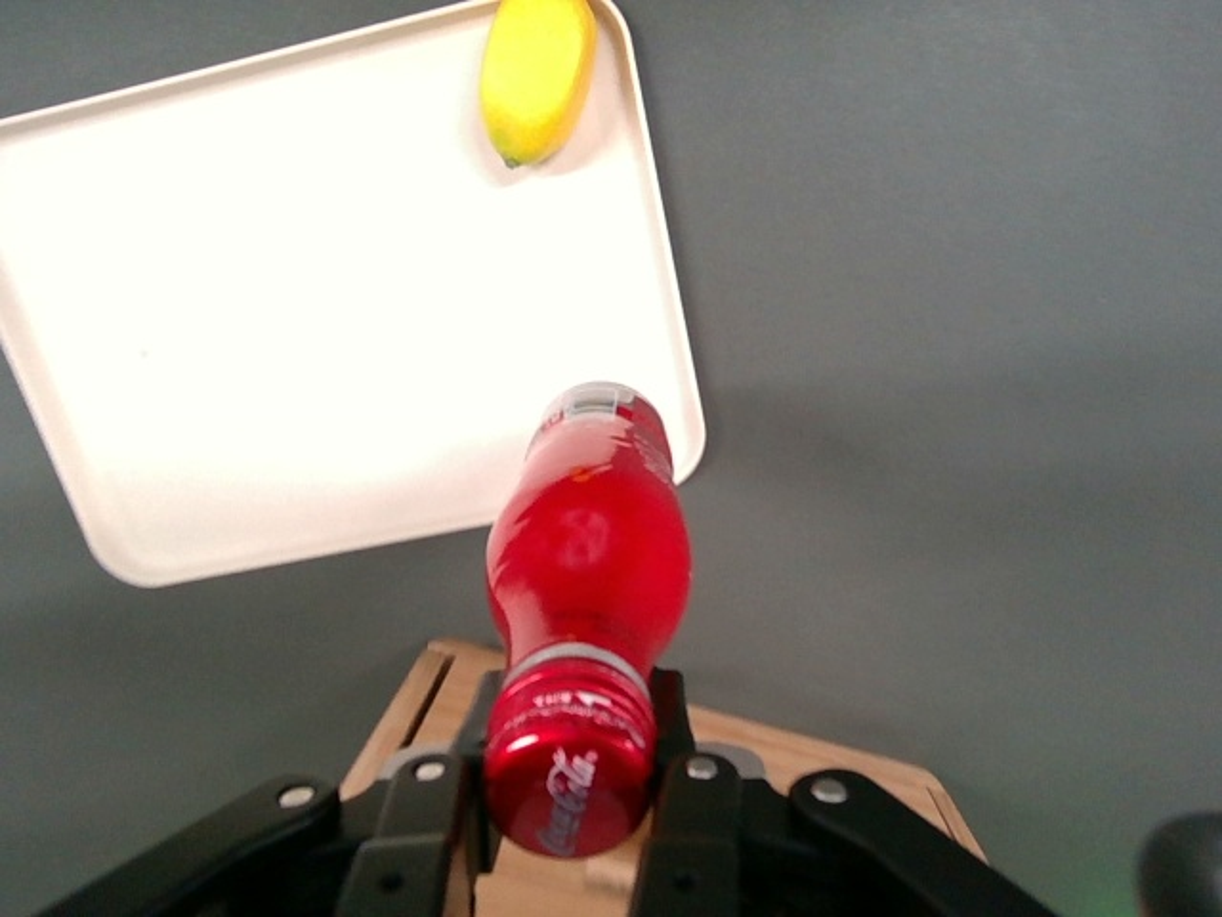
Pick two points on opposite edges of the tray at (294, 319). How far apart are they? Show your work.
True size ≈ 27.0 cm
Edges: (286, 50), (388, 542)
Size in pixels = √((388 - 286)² + (542 - 50)²) = 502 px
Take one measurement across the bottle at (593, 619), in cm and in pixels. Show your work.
True size ≈ 4.2 cm
Edges: (494, 618), (679, 621)
Size in pixels = √((679 - 494)² + (621 - 618)²) = 185 px
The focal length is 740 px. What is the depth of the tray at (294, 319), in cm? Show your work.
Depth = focal length · true size / size in pixels = 740 · 27.0 / 502 = 39.8 cm
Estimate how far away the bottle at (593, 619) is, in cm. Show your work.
Depth = focal length · true size / size in pixels = 740 · 4.2 / 185 = 16.8 cm
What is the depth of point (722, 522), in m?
0.43
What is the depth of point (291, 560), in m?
0.44
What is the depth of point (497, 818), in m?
0.12
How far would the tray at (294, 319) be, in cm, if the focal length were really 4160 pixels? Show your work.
Depth = focal length · true size / size in pixels = 4160 · 27.0 / 502 = 223.7 cm
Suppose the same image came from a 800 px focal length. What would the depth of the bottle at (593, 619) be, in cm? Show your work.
Depth = focal length · true size / size in pixels = 800 · 4.2 / 185 = 18.2 cm
